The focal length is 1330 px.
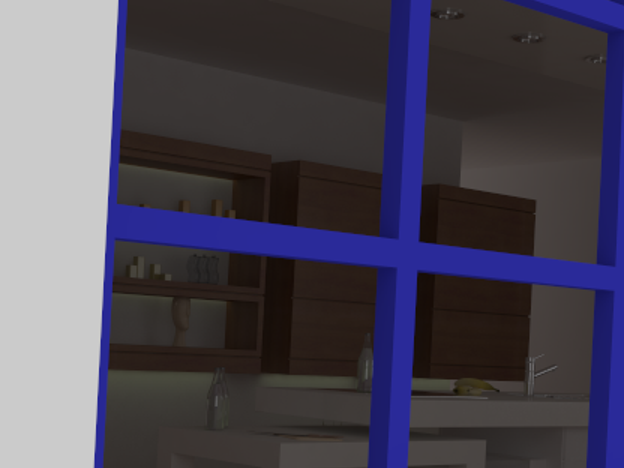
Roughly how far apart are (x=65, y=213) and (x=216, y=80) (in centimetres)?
655

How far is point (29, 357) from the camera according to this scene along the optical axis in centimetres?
108

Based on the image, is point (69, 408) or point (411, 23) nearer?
point (69, 408)

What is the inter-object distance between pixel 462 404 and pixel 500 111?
382 centimetres

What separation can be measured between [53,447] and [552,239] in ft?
31.2

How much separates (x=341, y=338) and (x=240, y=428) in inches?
103

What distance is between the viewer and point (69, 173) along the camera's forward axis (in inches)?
43.7

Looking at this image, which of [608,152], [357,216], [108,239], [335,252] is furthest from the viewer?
[357,216]

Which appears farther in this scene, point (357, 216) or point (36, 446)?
point (357, 216)

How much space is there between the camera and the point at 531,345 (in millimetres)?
10413

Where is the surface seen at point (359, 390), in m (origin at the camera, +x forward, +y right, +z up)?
(5.15, 0.18, -0.61)

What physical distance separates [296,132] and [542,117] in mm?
1673

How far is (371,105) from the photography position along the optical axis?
328 inches

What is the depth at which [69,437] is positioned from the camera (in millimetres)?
1102

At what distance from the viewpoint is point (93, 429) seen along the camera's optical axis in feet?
3.66

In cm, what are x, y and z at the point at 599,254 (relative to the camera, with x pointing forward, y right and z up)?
(172, 37, -3)

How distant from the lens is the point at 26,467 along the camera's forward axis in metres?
1.08

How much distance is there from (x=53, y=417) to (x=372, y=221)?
6750 millimetres

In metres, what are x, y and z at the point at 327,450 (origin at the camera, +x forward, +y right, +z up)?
(4.54, 0.05, -0.74)

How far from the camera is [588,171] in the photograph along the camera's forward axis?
10.1m

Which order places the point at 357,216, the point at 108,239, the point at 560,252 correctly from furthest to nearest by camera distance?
the point at 560,252, the point at 357,216, the point at 108,239

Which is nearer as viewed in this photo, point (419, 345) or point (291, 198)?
point (291, 198)

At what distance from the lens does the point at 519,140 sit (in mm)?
9471
